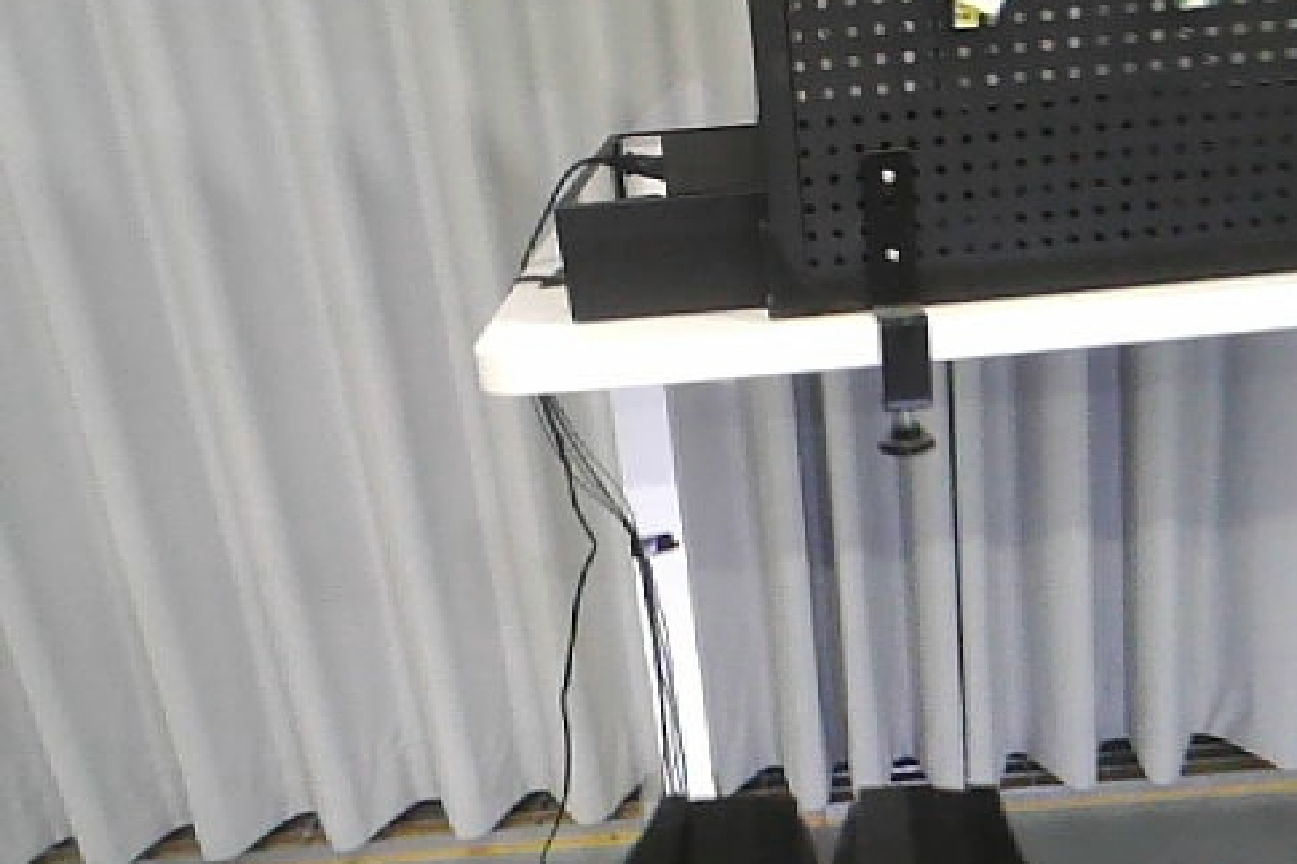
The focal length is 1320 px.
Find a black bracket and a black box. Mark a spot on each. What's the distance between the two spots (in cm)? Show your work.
Black bracket: pixel (889, 169), depth ≈ 77.7 cm
Black box: pixel (680, 250), depth ≈ 82.2 cm
Gap in the image plane ≈ 13.3 cm
Depth gap = 82.2 − 77.7 = 4.5 cm
Straight-line distance = √(gap in the image plane² + depth gap²) = √(13.3² + 4.5²) = 14.0 cm
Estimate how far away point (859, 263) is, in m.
0.800
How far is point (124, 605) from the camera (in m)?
1.668
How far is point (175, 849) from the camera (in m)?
1.789
